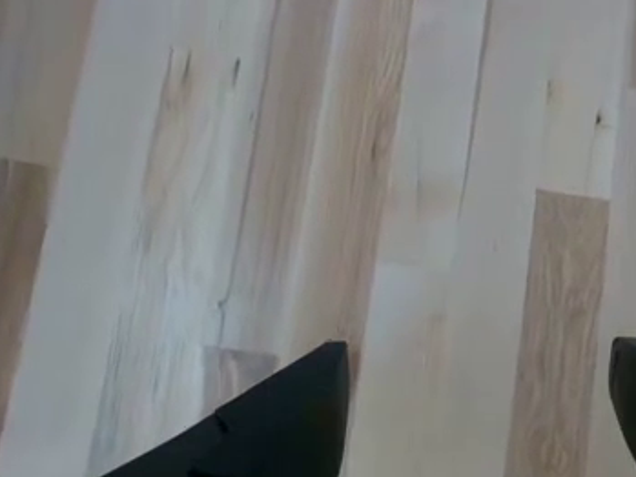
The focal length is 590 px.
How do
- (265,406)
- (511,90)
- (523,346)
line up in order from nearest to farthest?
(265,406), (523,346), (511,90)

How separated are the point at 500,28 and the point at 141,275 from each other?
253 mm

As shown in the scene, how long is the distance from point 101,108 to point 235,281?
0.398 feet

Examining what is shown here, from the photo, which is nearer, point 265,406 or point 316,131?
point 265,406

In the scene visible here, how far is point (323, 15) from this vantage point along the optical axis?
0.357 meters

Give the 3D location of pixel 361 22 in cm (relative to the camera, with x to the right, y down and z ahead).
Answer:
(2.7, -12.7, 35.5)

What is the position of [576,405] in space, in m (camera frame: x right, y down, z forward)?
(0.147, 0.095, 0.313)

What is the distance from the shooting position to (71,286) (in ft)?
1.109

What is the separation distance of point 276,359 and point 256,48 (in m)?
0.178

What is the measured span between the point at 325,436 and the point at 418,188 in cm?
26.2

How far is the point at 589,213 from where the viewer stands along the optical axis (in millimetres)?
330

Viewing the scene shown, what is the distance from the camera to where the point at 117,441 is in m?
0.324

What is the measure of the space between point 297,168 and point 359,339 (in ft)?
0.336

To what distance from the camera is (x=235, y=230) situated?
0.339m

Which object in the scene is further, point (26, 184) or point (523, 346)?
point (26, 184)

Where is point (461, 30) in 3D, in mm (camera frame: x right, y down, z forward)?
(87, -126, 352)

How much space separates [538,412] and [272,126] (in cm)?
22.2

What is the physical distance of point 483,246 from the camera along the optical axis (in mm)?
331

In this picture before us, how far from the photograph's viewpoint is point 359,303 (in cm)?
32.9

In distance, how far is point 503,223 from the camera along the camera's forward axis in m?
0.332

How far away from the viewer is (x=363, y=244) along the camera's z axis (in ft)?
1.097

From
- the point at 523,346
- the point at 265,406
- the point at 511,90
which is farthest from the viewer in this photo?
the point at 511,90
